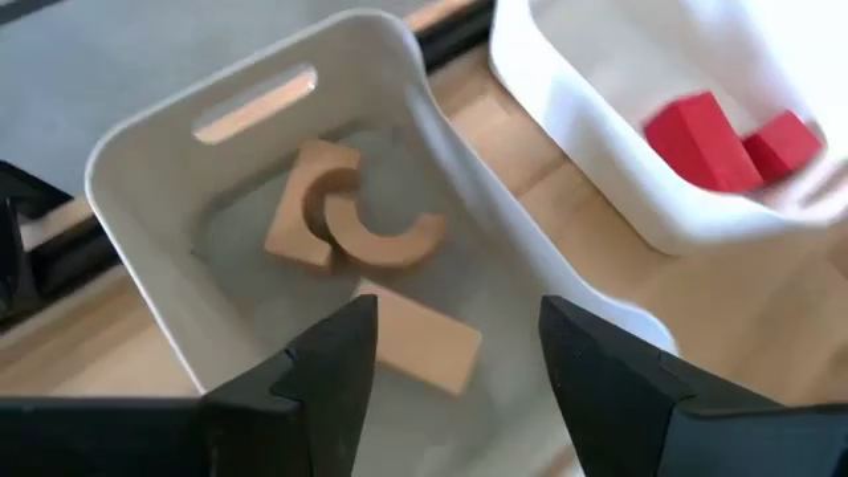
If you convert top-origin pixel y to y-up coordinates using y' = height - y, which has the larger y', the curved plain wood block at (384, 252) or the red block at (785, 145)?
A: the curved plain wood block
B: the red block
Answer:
B
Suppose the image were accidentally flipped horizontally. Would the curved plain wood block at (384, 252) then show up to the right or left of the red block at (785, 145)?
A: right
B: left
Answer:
A
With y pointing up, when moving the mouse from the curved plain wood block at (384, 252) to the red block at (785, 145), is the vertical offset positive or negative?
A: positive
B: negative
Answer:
A
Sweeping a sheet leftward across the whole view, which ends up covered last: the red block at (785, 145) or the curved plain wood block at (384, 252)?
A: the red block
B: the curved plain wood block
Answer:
B
